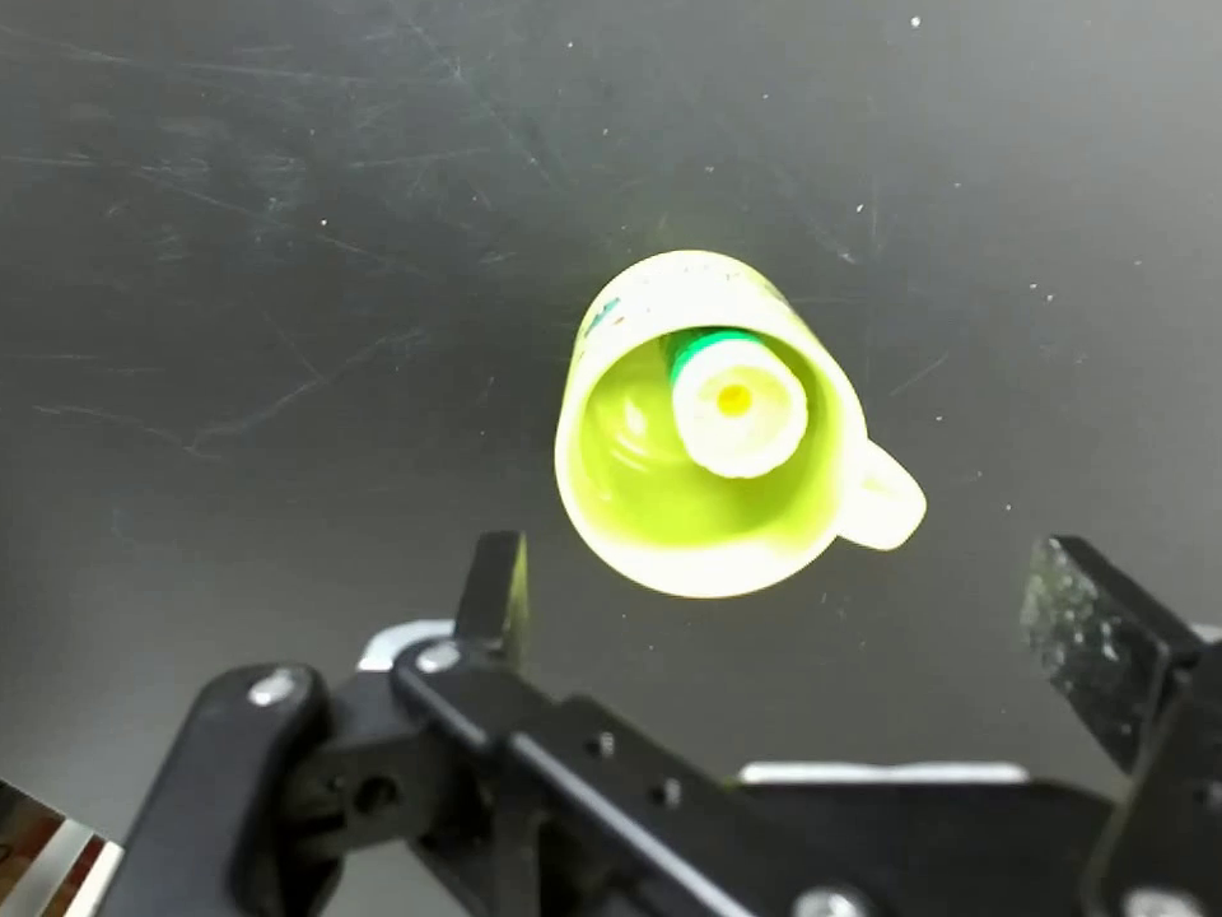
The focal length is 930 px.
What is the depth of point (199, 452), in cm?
36.4
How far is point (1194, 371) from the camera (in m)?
0.35
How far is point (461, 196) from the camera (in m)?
0.32
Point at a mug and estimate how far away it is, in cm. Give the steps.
Pixel: (699, 569)
Endpoints: (577, 529), (834, 360)
Apparent size = √((834 − 577)² + (529 − 360)²) = 308 px
Actual size ≈ 8.4 cm
Distance from the camera = focal length × actual size / apparent size = 930 × 8.4 / 308 = 25.4 cm
